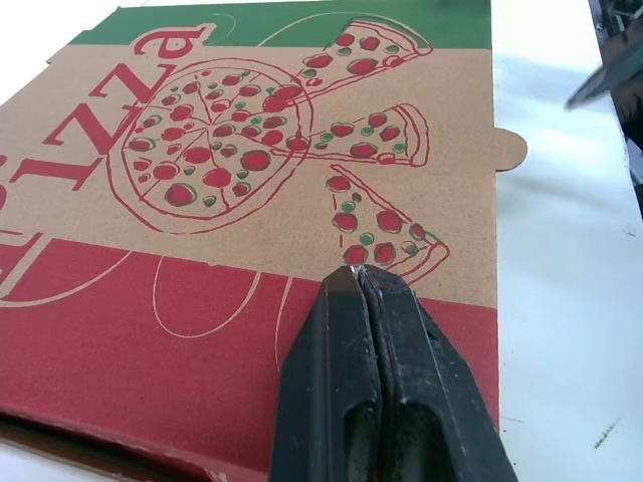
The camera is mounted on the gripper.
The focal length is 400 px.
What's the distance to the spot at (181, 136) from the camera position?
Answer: Around 155 millimetres
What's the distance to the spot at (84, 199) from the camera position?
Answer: Around 136 millimetres
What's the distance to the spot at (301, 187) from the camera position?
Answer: Around 131 millimetres
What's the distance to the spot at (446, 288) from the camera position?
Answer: Around 103 millimetres
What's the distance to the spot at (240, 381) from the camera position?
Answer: Around 90 millimetres
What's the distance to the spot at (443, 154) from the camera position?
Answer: Around 134 millimetres
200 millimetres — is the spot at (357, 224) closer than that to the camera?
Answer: Yes
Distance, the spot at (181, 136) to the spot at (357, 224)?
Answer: Around 83 millimetres
